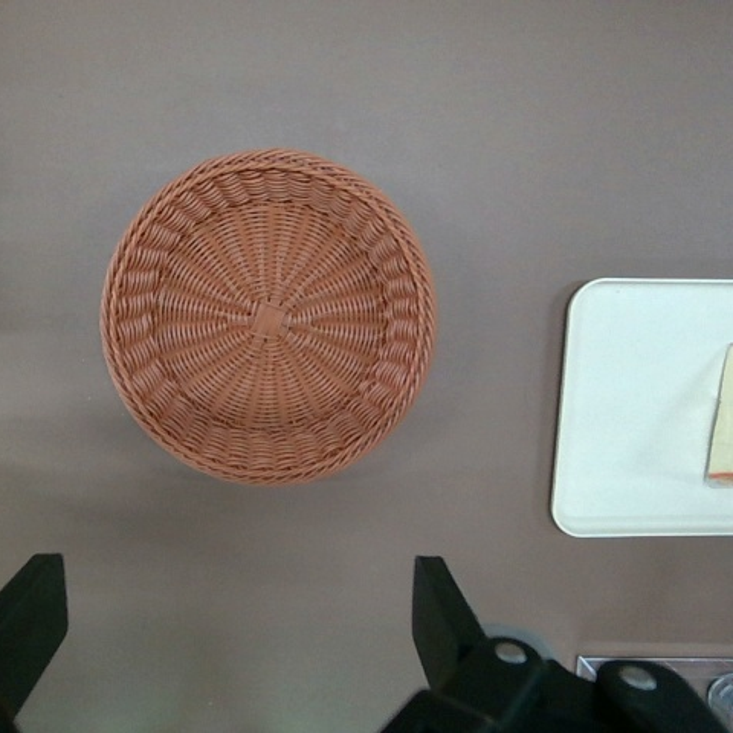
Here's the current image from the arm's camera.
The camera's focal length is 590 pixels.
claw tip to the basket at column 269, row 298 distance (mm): 414
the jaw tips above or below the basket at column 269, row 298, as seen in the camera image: below
